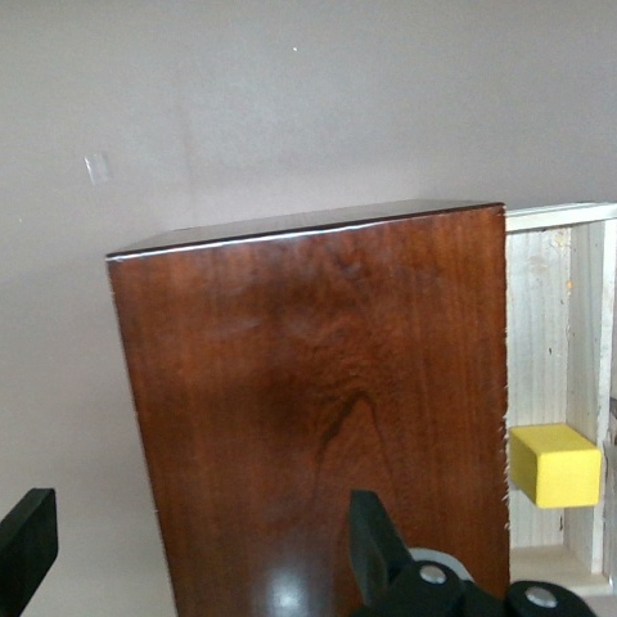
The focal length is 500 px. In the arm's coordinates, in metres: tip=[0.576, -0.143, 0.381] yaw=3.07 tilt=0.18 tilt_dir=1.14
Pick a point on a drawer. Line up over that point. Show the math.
Drawer: pixel (559, 310)
Where the gripper would land: (236, 340)
Gap right in the picture ≈ 0.261 m
Gap up in the picture ≈ -0.002 m
Picture right, in the arm's axes = (cos(yaw), sin(yaw)) = (cos(3.07), sin(3.07)) = (-0.997, 0.072)
Picture up, in the arm's axes = (-sin(yaw), cos(yaw)) = (-0.072, -0.997)
Move = gap right · picture right + gap up · picture up = 0.261 · (-0.997, 0.072) + (-0.002) · (-0.072, -0.997) = (-0.260, 0.021) m
Target = tip + move = (0.576, -0.143) + (-0.260, 0.021) = (0.316, -0.122) m
Length of the move = √((-0.260)² + 0.021²) = 0.261 m
Lined up before moving (within 0.02 m)? 0.261 ≥ 0.02, so no
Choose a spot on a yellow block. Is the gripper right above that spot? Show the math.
Yellow block: pixel (557, 465)
Where the gripper would land: (236, 340)
Gap right in the picture ≈ 0.248 m
Gap up in the picture ≈ -0.115 m
Picture right, in the arm's axes = (cos(yaw), sin(yaw)) = (cos(3.07), sin(3.07)) = (-0.997, 0.072)
Picture up, in the arm's axes = (-sin(yaw), cos(yaw)) = (-0.072, -0.997)
Move = gap right · picture right + gap up · picture up = 0.248 · (-0.997, 0.072) + (-0.115) · (-0.072, -0.997) = (-0.239, 0.133) m
Target = tip + move = (0.576, -0.143) + (-0.239, 0.133) = (0.337, -0.010) m
Length of the move = √((-0.239)² + 0.133²) = 0.274 m
Lined up (within 0.02 m)? 0.274 ≥ 0.02, so no
